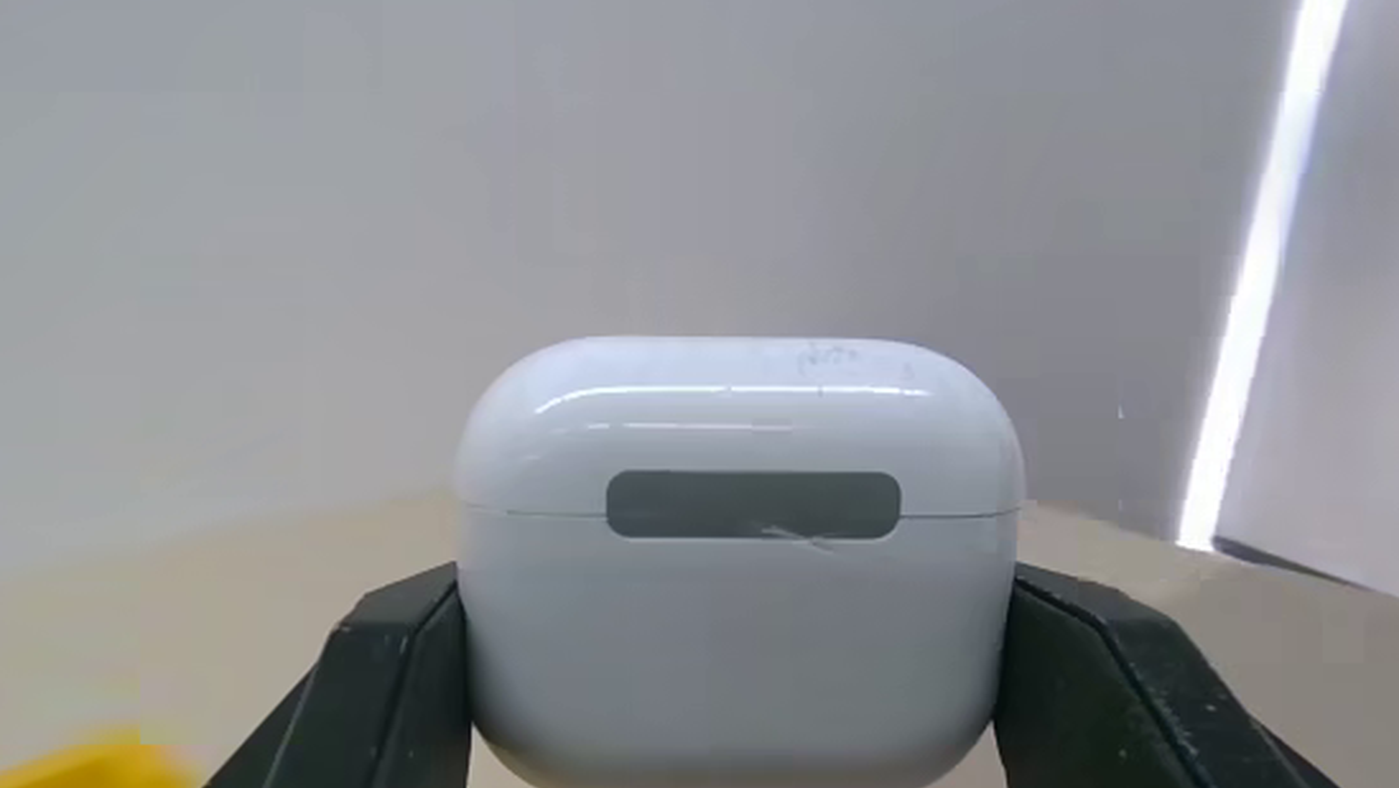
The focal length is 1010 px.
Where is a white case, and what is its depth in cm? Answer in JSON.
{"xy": [717, 615], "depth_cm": 8.5}
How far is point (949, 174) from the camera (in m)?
0.849
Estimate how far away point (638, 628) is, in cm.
8.5
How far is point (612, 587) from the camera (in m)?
0.084
